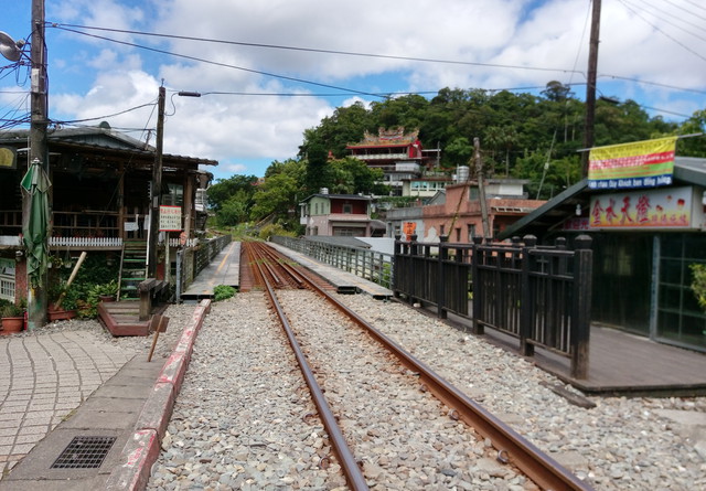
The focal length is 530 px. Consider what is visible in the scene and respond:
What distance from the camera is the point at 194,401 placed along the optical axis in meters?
5.54

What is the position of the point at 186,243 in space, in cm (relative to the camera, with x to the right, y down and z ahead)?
(-517, -7, 1659)

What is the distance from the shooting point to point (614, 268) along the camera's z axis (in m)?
10.1

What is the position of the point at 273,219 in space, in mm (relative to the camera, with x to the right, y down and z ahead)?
(-11378, -3767, 75750)

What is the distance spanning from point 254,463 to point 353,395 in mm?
1875

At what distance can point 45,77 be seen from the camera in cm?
1139

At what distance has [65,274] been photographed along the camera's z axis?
13.5 m

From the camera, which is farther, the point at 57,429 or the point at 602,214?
the point at 602,214

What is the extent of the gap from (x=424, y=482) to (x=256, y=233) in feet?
243

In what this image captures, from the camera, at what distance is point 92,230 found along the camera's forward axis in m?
15.5

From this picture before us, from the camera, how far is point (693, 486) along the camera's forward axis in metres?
3.76

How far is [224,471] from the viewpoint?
12.8 feet

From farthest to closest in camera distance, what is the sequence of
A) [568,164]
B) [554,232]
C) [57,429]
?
[568,164] → [554,232] → [57,429]

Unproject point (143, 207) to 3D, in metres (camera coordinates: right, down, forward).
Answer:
(-7.38, -1.32, 18.80)

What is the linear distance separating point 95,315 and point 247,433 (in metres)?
9.16

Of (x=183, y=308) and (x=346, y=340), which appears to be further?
(x=183, y=308)

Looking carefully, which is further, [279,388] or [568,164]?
[568,164]

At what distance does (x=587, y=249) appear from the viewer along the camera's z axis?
6.04 m

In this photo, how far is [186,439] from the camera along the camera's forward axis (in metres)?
4.49

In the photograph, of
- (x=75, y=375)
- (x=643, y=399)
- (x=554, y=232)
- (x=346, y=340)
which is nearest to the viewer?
(x=643, y=399)

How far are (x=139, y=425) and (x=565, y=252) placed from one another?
4.94 metres

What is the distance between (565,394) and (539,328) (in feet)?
4.58

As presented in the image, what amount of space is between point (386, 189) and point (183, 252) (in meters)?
54.8
